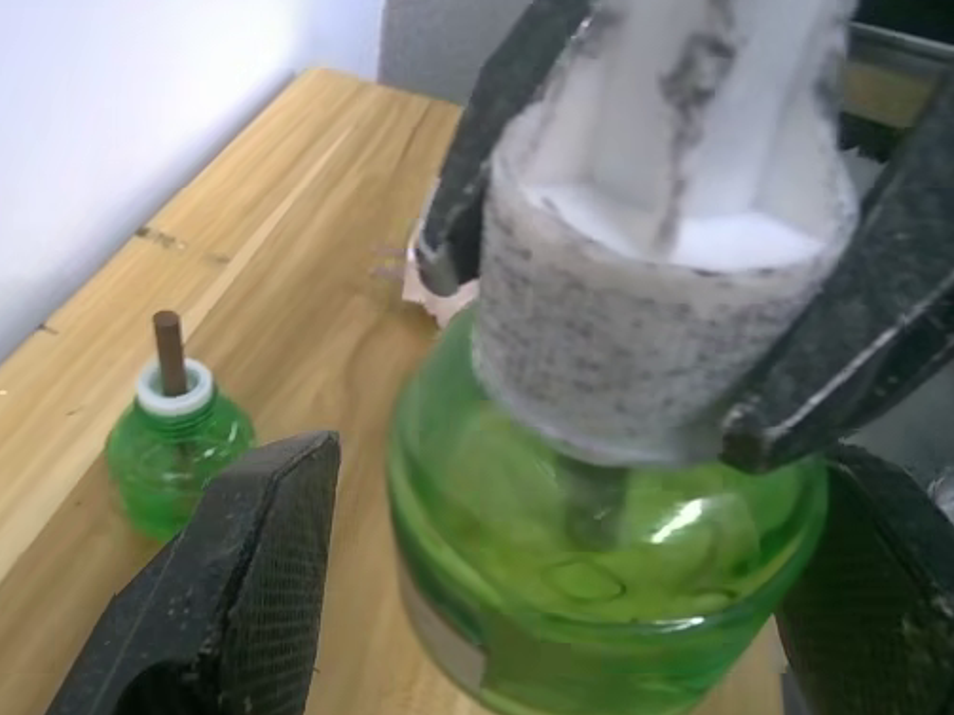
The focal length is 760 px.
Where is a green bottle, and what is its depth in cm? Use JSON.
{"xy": [604, 632], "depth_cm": 7.8}
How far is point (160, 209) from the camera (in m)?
0.381
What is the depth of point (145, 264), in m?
0.339
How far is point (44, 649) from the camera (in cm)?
21.0
